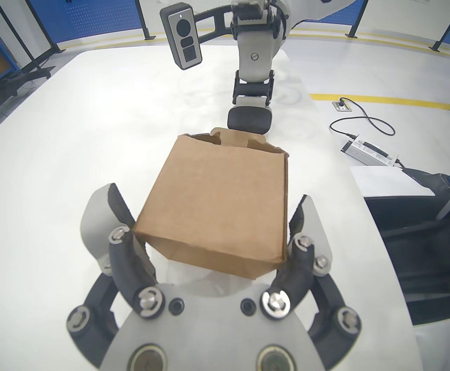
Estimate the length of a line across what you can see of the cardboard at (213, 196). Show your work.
True size ~ 8.1 cm
Endpoints: (155, 182), (286, 214)
Size in pixels = sqrt((286 - 155)**2 + (214 - 182)**2) = 135 px
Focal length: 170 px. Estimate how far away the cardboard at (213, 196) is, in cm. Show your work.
Distance = focal length * true size / size in pixels = 170 * 8.1 / 135 = 10.2 cm
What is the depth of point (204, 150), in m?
0.12
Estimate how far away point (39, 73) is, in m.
1.61
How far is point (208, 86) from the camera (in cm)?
32.8
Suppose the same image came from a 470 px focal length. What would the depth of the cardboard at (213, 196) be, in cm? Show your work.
Distance = focal length * true size / size in pixels = 470 * 8.1 / 135 = 28.2 cm
